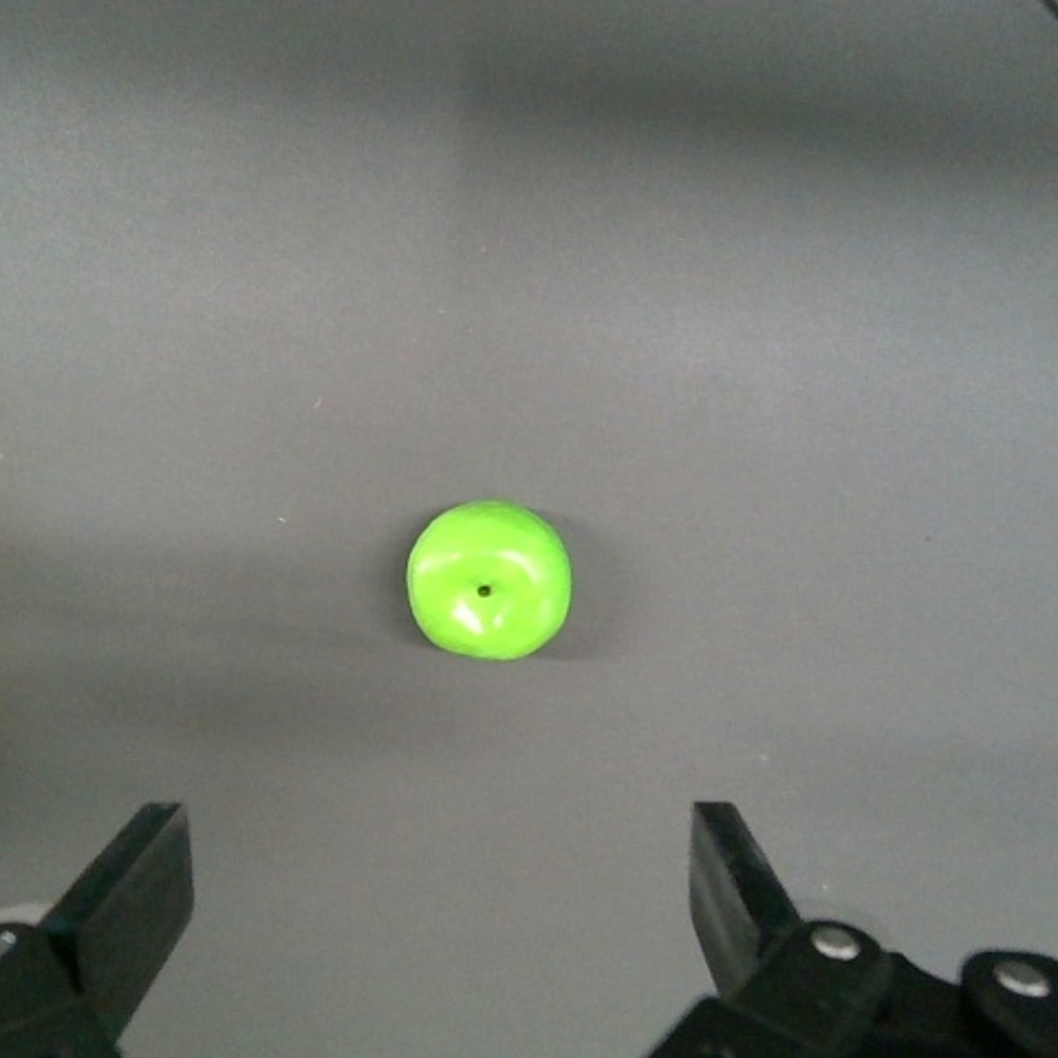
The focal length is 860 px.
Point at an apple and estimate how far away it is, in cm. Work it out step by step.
Pixel: (490, 567)
Edge pixels: (408, 579), (571, 579)
Apparent size = 571 - 408 = 163 px
Actual size: about 7.5 cm
Distance from the camera = focal length * actual size / apparent size = 860 * 7.5 / 163 = 39.6 cm
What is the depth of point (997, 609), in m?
0.449
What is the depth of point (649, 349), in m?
0.432
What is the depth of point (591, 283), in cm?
42.7
